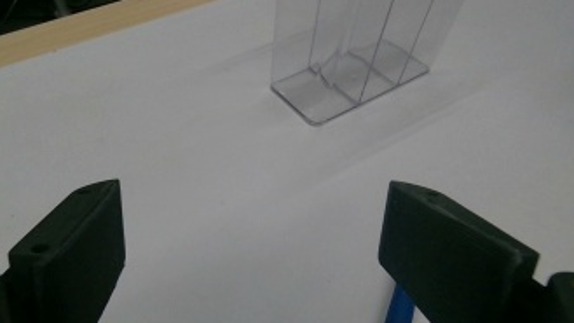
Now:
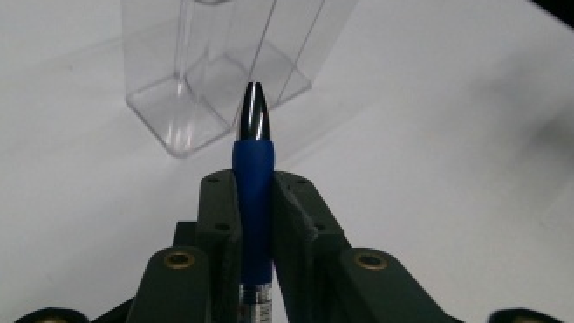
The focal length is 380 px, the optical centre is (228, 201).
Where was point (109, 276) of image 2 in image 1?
[265, 206]
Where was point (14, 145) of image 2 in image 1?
[192, 121]
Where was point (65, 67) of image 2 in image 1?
[223, 69]
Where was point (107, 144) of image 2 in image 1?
[258, 118]
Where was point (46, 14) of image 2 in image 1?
[207, 37]
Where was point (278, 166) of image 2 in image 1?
[402, 132]
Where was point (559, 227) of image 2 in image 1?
out of view
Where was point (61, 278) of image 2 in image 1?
[231, 205]
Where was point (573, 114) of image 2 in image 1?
out of view
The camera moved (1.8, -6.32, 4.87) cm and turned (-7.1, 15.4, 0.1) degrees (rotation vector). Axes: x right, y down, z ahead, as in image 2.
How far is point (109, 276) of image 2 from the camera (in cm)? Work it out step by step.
Match in image 1: (265, 206)
Lens distortion: small
With the camera's turn undone = (265, 206) rotated by (7.1, -15.4, -0.1) degrees = (162, 158)
Shift in y = 158 - 276 = -118 px
Pixels from centre = 158 - 201 = -43 px
Depth = (focal length * move down - pixels from centre * move ahead) / shift = (380 * (-6.32) - (-43) * 4.87) / (-118) = (-2401.6 - (-209.41)) / (-118) = -2192.19 / (-118) = 18.6 cm
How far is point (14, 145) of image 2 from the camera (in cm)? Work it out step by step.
Match in image 1: (192, 121)
Lens distortion: small
With the camera's turn undone = (192, 121) rotated by (7.1, -15.4, -0.1) degrees = (80, 63)
Shift in y = 63 - 145 = -82 px
Pixels from centre = 63 - 201 = -138 px
Depth = (focal length * move down - pixels from centre * move ahead) / shift = (380 * (-6.32) - (-138) * 4.87) / (-82) = (-2401.6 - (-672.06)) / (-82) = -1729.54 / (-82) = 21.1 cm
